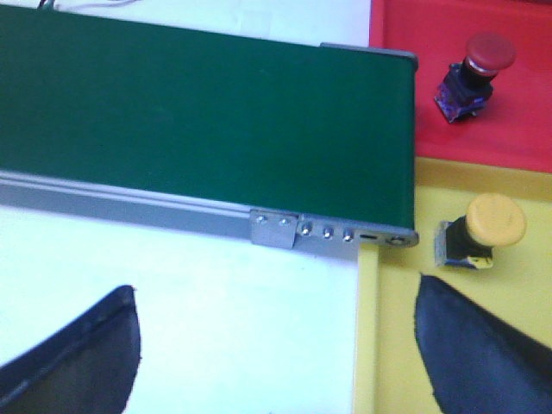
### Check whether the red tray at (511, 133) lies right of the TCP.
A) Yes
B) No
A

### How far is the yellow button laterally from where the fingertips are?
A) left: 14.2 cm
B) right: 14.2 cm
B

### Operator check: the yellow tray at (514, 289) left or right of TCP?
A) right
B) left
A

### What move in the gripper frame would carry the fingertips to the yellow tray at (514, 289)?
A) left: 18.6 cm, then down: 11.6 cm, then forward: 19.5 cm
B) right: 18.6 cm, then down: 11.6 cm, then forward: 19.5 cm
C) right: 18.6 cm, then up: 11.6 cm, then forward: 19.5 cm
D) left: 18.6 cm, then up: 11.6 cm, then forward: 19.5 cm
B

